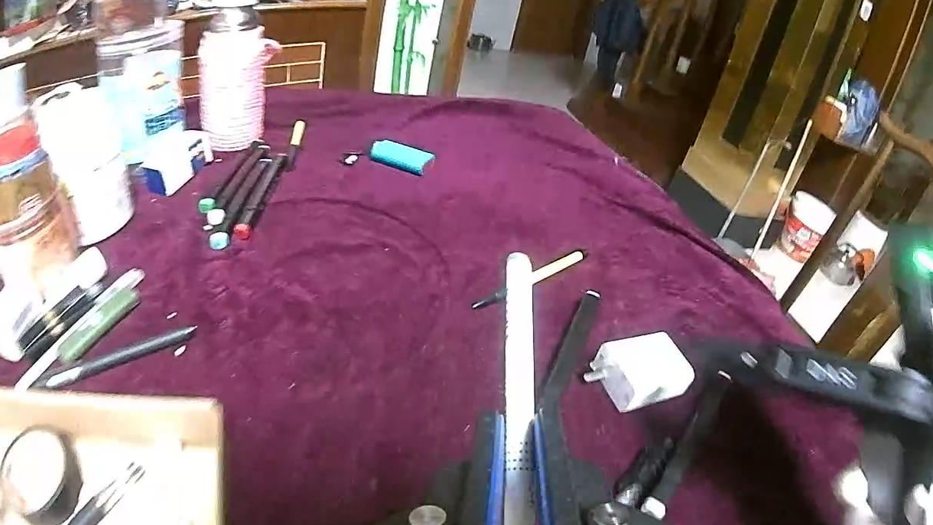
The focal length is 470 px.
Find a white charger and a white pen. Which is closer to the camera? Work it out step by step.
White charger: at (641, 372), depth ≈ 30.7 cm
White pen: at (520, 337), depth ≈ 14.3 cm
Comparison: 14.3 < 30.7
Closer to the camera: white pen
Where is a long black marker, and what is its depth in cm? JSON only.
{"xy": [573, 337], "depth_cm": 34.4}
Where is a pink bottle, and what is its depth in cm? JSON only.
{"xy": [232, 89], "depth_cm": 40.3}
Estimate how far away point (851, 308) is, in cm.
79.1
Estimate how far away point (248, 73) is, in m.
0.41
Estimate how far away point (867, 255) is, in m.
2.26
